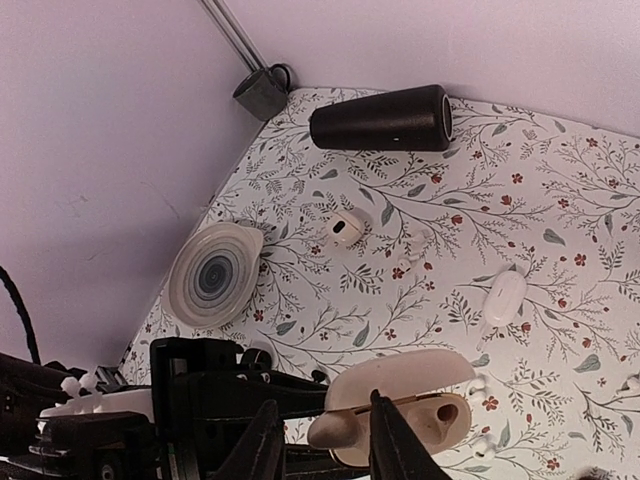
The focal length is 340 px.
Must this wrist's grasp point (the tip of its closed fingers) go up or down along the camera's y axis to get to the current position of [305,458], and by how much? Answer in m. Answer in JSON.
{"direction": "down", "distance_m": 0.035}

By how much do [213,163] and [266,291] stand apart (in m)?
0.347

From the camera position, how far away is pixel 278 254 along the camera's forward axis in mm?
515

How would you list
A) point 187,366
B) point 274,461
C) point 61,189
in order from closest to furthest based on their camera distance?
point 274,461 → point 187,366 → point 61,189

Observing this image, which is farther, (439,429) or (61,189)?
(61,189)

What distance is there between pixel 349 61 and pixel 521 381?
0.571 m

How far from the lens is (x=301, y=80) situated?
68.3cm

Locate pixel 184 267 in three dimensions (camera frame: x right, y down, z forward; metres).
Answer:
(-0.241, 0.052, 0.569)

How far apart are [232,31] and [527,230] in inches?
25.44

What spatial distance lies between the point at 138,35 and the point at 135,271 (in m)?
0.450

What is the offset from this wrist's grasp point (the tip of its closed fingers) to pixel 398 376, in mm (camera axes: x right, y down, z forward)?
(24, -8, 8)

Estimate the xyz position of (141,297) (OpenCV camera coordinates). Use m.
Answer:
(-0.371, 0.123, 0.632)

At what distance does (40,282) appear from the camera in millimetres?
452

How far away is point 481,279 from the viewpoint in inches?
14.72

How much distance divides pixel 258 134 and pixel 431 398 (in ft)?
2.387

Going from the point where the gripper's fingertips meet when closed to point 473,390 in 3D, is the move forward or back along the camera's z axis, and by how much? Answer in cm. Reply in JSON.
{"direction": "forward", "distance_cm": 22.7}

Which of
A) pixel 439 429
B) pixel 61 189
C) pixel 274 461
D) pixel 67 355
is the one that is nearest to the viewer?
pixel 274 461

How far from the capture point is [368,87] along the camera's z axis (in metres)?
0.610

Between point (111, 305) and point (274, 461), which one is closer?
point (274, 461)

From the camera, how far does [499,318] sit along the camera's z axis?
1.081ft

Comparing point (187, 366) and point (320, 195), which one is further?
point (320, 195)

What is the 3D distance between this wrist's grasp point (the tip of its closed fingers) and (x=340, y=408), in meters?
0.008

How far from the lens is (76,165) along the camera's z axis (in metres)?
0.463

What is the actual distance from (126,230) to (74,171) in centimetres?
15.5

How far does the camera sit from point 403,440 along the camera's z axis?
0.067m

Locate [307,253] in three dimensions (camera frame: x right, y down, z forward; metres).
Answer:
(-0.020, 0.022, 0.495)

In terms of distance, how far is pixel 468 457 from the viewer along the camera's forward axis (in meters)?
0.288
